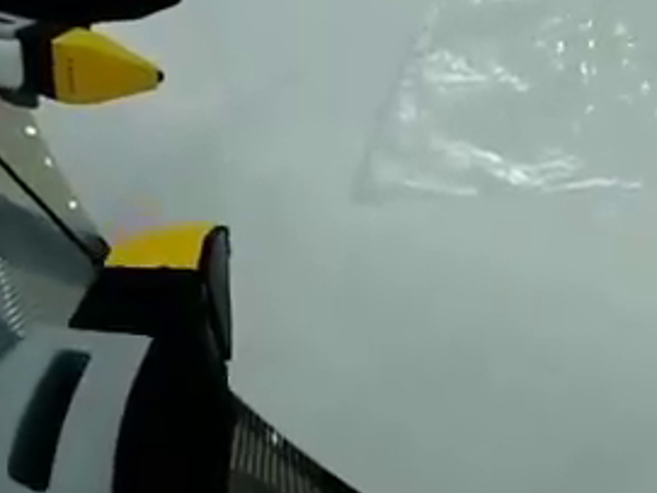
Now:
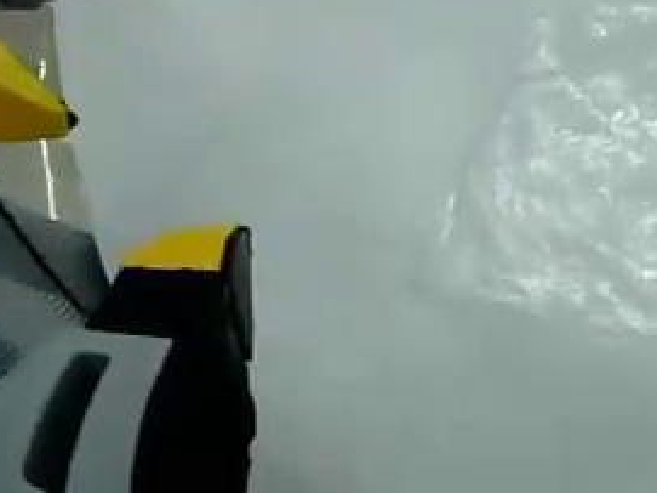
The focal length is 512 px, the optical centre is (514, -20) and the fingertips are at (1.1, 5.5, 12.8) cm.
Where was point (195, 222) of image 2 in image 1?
[172, 222]
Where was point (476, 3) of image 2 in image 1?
[386, 16]
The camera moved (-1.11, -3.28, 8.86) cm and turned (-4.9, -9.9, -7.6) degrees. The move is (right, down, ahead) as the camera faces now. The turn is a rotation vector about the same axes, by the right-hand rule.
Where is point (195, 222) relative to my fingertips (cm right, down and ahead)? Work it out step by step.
Same point in image 1: (172, 222)
Lens distortion: too large to triangulate
Depth by eye ~ 19.3 cm
Right of the camera ~ -15.5 cm
Down from the camera ~ 11.7 cm
Offset = (right, down, depth) - fingertips = (-15.5, 11.7, 19.3) - (1.1, 5.5, 12.8) = (-16.6, 6.2, 6.5) cm
Would closing now pinch that exact spot? no
